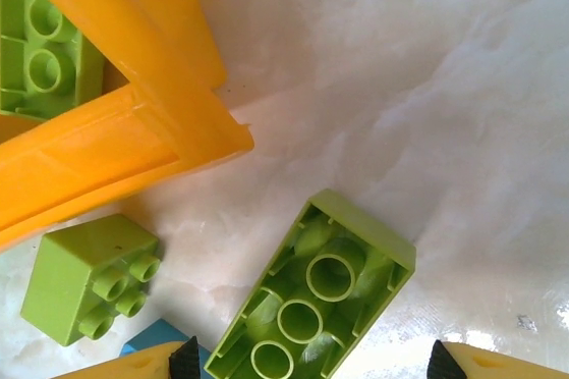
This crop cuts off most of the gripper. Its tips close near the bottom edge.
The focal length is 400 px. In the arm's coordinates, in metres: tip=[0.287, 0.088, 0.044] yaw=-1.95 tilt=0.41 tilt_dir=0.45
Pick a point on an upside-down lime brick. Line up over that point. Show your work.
Upside-down lime brick: at (310, 322)
Where the gripper would land: (328, 334)
Offset right in the image ≈ -0.005 m
Offset up in the image ≈ 0.001 m
Image right, in the arm's axes = (cos(yaw), sin(yaw)) = (cos(-1.95), sin(-1.95)) = (-0.370, -0.929)
Image up, in the arm's axes = (-sin(yaw), cos(yaw)) = (0.929, -0.370)
Move = offset right * image right + offset up * image up = -0.005 * (-0.370, -0.929) + 0.001 * (0.929, -0.370) = (0.003, 0.004) m
New position = tip + move = (0.287, 0.088) + (0.003, 0.004) = (0.290, 0.092) m
Distance to move = sqrt(0.003^2 + 0.004^2) = 0.005 m
Lined up to begin with (within 0.02 m)? 0.005 < 0.02, so yes
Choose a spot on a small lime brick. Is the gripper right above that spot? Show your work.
Small lime brick: at (92, 277)
Where the gripper would land: (328, 334)
Offset right in the image ≈ -0.068 m
Offset up in the image ≈ 0.012 m
Image right, in the arm's axes = (cos(yaw), sin(yaw)) = (cos(-1.95), sin(-1.95)) = (-0.370, -0.929)
Image up, in the arm's axes = (-sin(yaw), cos(yaw)) = (0.929, -0.370)
Move = offset right * image right + offset up * image up = -0.068 * (-0.370, -0.929) + 0.012 * (0.929, -0.370) = (0.036, 0.059) m
New position = tip + move = (0.287, 0.088) + (0.036, 0.059) = (0.323, 0.147) m
Distance to move = sqrt(0.036^2 + 0.059^2) = 0.069 m
Lined up (within 0.02 m)? 0.069 >= 0.02, so no
